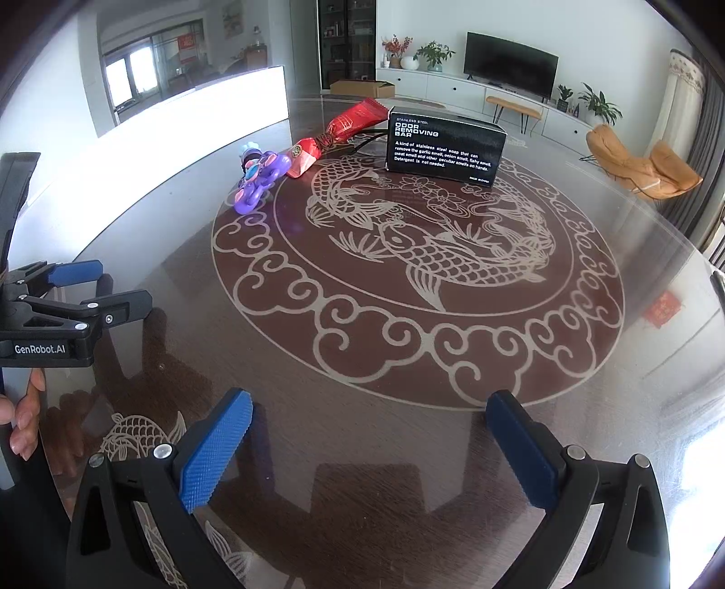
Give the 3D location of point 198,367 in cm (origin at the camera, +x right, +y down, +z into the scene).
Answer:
(-9.2, 3.0, 12.9)

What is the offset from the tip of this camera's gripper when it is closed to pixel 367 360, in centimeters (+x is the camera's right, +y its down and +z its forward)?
(-0.1, -1.3, 0.4)

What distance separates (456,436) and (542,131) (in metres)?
2.89

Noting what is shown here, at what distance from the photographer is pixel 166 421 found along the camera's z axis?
11.0cm

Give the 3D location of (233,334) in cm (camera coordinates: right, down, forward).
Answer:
(-7.4, 1.3, 14.1)

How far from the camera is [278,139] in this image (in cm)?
32.4

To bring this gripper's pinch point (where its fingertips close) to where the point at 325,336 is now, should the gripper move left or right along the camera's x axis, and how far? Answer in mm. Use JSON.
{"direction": "left", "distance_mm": 23}

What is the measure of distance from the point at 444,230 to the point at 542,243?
0.281 ft

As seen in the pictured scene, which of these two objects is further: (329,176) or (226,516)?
(329,176)

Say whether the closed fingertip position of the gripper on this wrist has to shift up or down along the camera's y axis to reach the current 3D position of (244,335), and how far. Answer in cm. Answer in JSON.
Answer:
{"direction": "up", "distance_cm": 2.3}

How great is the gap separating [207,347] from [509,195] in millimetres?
280

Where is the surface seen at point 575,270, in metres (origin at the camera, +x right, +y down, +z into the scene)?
(0.163, -0.032, 0.173)

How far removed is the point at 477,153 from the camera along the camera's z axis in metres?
0.21

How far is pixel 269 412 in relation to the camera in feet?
0.39

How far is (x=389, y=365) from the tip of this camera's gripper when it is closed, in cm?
1.4

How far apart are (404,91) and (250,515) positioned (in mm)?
3311

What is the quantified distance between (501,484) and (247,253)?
0.20 meters

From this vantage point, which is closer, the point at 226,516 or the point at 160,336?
the point at 226,516

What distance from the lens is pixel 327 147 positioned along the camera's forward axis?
0.25 m

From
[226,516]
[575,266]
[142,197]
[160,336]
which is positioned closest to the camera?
[226,516]

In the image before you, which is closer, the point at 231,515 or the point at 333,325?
the point at 231,515

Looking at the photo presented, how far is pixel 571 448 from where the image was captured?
0.06m

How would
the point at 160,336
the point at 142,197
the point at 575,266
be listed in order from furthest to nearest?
1. the point at 142,197
2. the point at 575,266
3. the point at 160,336

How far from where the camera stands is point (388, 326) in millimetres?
145

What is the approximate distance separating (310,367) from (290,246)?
91 millimetres

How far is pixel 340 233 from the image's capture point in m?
0.19

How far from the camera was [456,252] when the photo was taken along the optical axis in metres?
0.18
